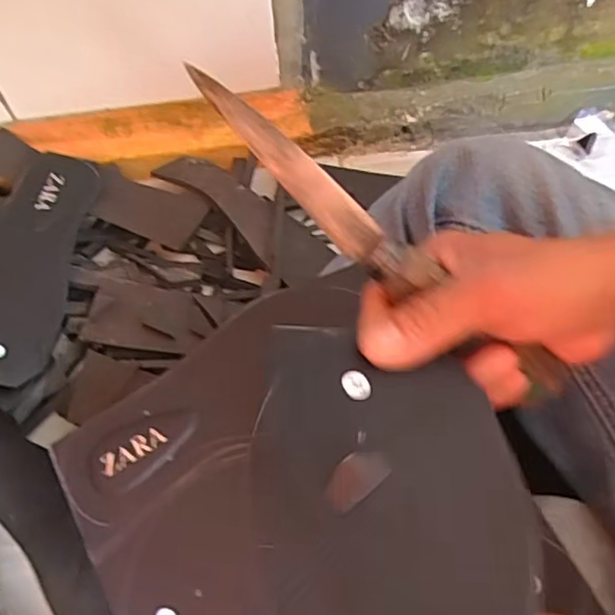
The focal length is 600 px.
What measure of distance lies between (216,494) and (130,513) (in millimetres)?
57

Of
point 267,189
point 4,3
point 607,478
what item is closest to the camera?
point 607,478

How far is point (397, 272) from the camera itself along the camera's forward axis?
0.260 m

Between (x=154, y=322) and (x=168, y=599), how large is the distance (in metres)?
0.228

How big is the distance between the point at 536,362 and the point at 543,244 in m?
0.054

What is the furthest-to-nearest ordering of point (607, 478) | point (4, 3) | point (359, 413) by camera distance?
point (4, 3) > point (607, 478) > point (359, 413)

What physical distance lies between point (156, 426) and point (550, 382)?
10.04 inches

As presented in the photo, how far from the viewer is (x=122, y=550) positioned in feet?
1.266

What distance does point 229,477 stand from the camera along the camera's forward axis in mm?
394

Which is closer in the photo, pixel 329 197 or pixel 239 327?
pixel 329 197

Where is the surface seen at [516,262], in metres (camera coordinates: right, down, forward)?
(0.087, -0.019, 0.249)

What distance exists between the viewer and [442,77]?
67.9 cm

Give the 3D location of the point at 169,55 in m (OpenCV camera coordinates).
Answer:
(-0.144, -0.262, 0.612)

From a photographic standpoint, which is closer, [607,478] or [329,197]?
[329,197]

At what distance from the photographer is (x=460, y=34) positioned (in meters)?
0.639

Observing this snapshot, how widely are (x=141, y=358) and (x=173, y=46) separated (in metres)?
0.324

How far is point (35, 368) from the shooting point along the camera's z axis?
1.694ft

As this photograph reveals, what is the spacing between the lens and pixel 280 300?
41.7cm

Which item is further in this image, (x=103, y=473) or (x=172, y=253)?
(x=172, y=253)

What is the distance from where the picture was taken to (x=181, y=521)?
15.31 inches

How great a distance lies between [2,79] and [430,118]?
0.462 meters

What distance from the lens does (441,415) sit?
0.786 ft

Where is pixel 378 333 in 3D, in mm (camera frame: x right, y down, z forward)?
(30, 11, 250)
